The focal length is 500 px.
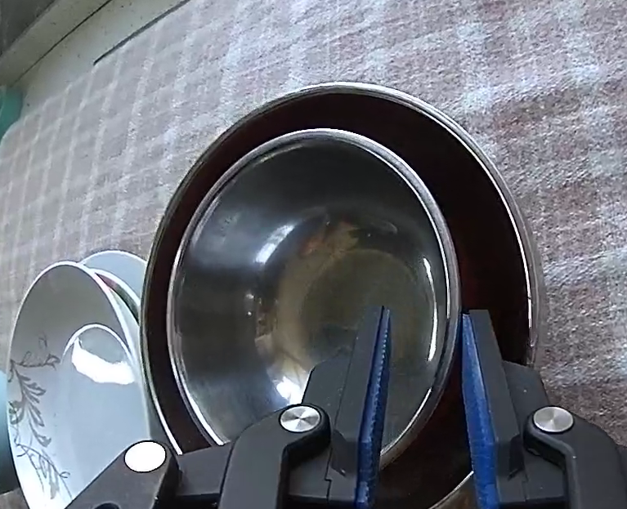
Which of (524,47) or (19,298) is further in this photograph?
(19,298)

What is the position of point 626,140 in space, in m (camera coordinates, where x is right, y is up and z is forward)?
(0.120, 0.042, 0.164)

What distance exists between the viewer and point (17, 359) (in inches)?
11.68

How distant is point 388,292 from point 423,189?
0.149ft

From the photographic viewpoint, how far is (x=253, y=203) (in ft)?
0.592

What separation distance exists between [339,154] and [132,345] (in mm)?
125

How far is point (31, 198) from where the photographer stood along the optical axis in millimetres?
428

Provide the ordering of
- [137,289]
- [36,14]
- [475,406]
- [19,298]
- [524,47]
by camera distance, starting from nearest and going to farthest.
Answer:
[475,406], [524,47], [137,289], [19,298], [36,14]

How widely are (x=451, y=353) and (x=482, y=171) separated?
47mm

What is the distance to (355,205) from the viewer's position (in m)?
0.167

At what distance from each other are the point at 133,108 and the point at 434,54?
0.235m

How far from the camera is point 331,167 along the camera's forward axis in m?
0.163

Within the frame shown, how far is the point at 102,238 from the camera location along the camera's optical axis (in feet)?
1.100

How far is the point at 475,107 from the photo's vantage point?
0.201 meters

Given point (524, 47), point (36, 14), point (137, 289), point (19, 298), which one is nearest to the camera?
point (524, 47)

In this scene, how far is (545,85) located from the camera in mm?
185

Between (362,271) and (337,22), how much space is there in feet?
0.518

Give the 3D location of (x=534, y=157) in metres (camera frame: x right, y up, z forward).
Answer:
(0.087, 0.038, 0.184)

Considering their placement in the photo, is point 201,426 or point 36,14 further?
point 36,14

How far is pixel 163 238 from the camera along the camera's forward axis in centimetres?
18.8

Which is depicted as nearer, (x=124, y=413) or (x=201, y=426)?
(x=201, y=426)

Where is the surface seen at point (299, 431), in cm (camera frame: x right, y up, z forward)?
(-0.3, -2.9, 7.9)
